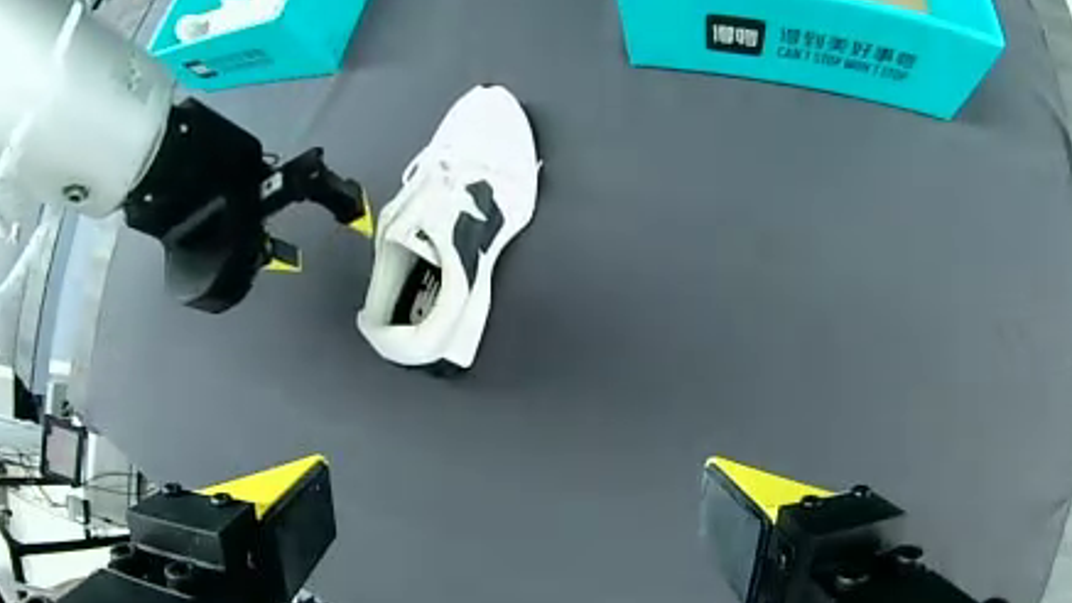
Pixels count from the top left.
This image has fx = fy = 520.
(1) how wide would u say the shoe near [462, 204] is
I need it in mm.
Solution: Close to 114 mm.
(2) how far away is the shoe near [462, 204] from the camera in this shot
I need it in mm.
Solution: 443 mm or so.
